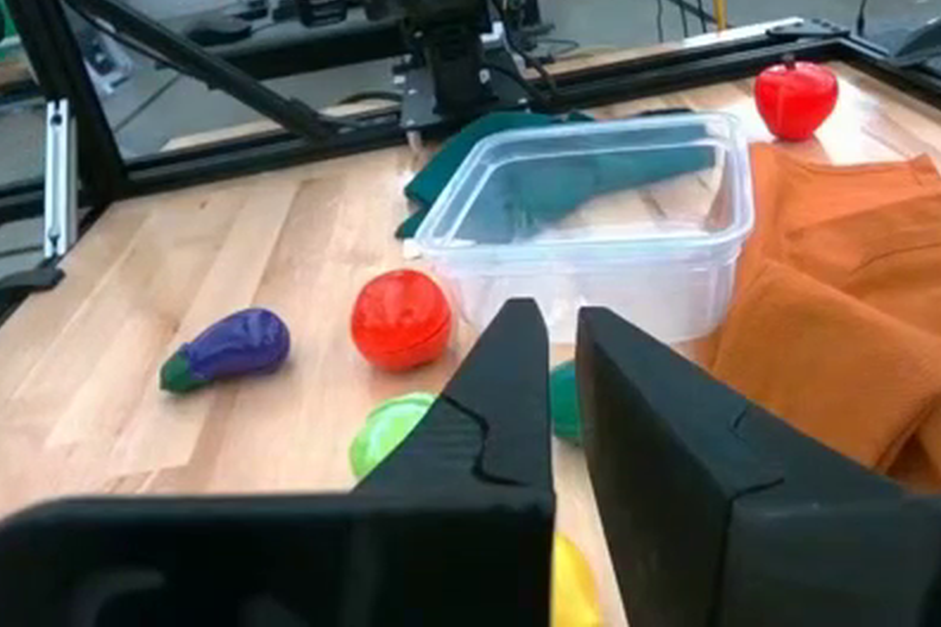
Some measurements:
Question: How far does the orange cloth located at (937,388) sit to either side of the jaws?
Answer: right: 145 millimeters

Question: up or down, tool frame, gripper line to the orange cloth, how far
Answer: down: 93 millimeters

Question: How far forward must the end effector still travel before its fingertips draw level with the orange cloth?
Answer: about 127 millimeters

